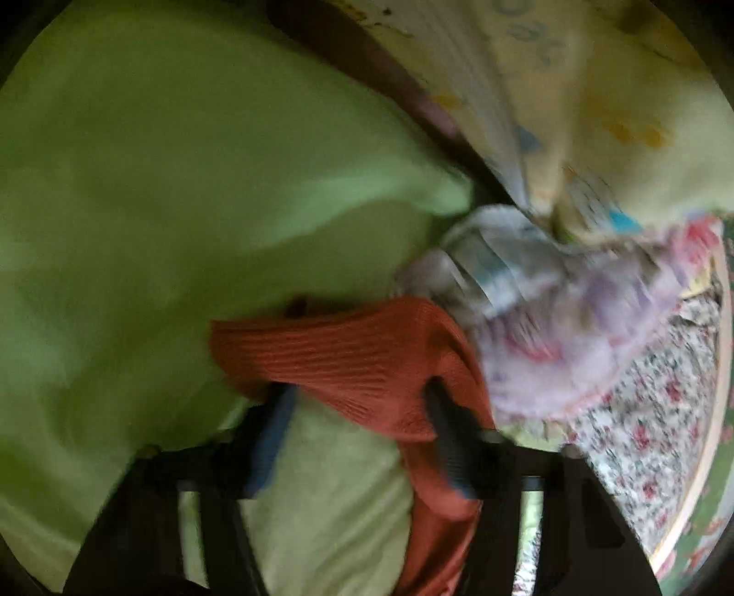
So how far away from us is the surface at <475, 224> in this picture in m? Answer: The depth is 0.168 metres.
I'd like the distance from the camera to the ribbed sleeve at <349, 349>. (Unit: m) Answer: The ribbed sleeve at <349, 349> sits about 0.094 metres away.
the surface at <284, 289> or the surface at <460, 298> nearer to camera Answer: The nearer one is the surface at <284, 289>.
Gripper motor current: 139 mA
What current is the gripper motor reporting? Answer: The gripper motor is reporting 139 mA.
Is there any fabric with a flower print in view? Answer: Yes, there is fabric with a small flower print on the right side.
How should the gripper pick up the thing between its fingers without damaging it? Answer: Close the fingers gently around a thick fold of the cloth and lift slowly so the knit doesn't snag or stretch.
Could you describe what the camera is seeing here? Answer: A two-fingered gripper is reaching toward a rust-red ribbed knit lying on plain green fabric. To the right are a crumpled pastel bundle and some flower-printed cloth, with pale yellow printed material at the top.
